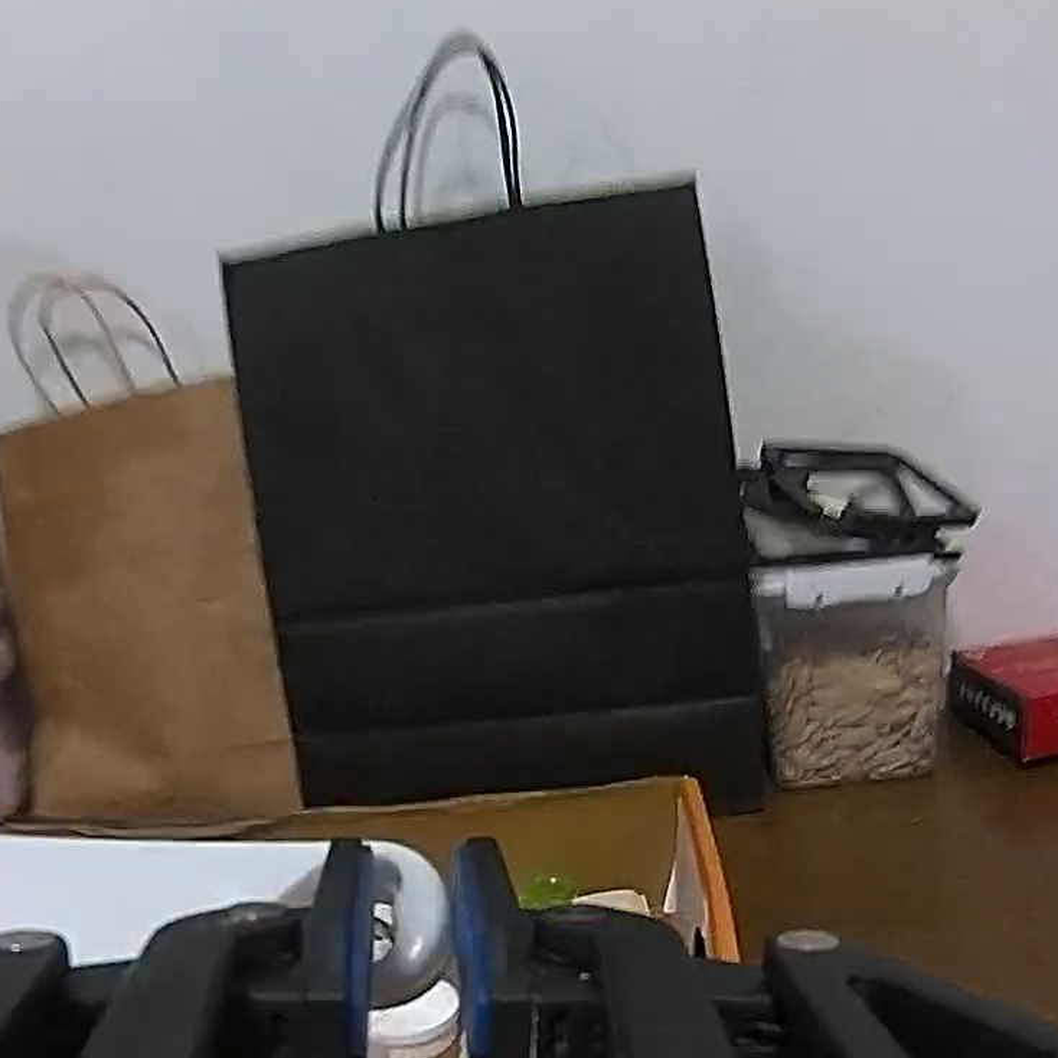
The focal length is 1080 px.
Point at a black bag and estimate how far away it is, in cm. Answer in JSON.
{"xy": [487, 420], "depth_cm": 52.7}
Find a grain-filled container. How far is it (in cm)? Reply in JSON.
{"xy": [855, 536], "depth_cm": 50.7}
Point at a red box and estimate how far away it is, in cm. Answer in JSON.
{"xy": [1039, 699], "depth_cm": 50.2}
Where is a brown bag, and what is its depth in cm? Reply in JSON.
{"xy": [134, 581], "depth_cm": 64.0}
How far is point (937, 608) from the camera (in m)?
0.509
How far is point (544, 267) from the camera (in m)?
0.502
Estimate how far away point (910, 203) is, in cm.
54.5
